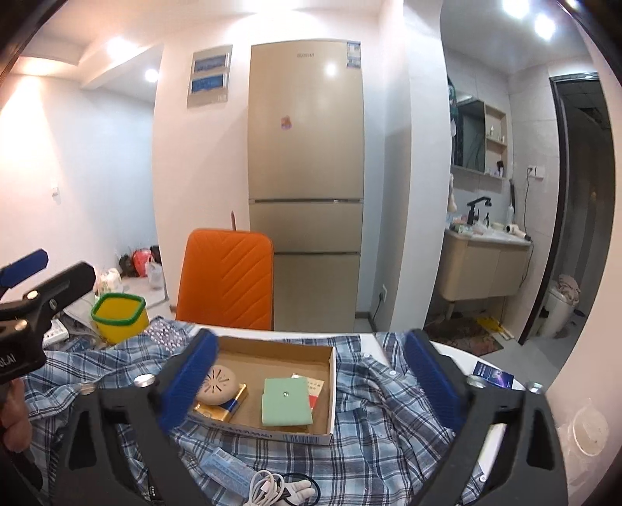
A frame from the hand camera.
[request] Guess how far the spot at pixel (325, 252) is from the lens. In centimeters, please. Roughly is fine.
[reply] Somewhere near 111 centimeters.
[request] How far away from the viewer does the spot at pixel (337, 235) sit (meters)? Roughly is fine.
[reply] 1.08 meters.
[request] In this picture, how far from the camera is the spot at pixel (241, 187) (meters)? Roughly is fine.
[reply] I'd estimate 1.49 meters.
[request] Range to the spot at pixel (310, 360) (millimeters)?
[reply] About 427 millimeters from the camera.
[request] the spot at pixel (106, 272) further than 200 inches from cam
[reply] No
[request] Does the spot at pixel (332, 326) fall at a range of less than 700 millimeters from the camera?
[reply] No
